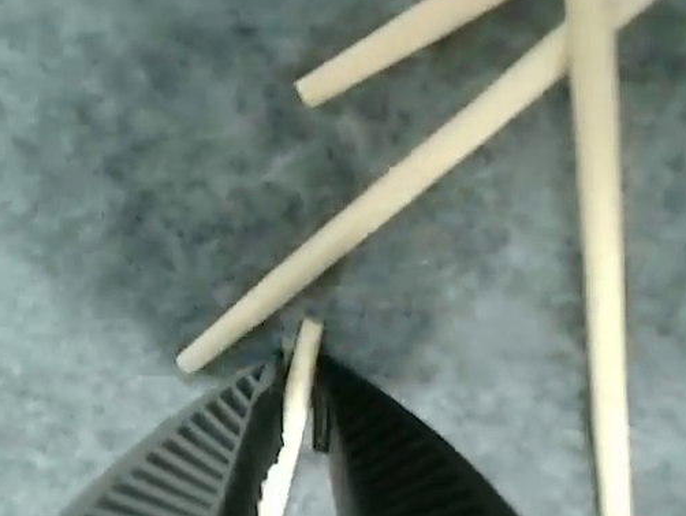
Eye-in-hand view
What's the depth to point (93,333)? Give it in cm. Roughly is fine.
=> Approx. 13 cm
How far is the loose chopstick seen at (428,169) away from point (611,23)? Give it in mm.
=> Approx. 37 mm
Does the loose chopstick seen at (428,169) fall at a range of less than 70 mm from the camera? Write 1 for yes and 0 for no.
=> 0
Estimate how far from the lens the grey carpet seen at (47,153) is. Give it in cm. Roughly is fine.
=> Approx. 12 cm
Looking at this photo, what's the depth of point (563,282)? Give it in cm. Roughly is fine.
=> Approx. 13 cm
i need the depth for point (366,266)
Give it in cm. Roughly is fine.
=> Approx. 12 cm
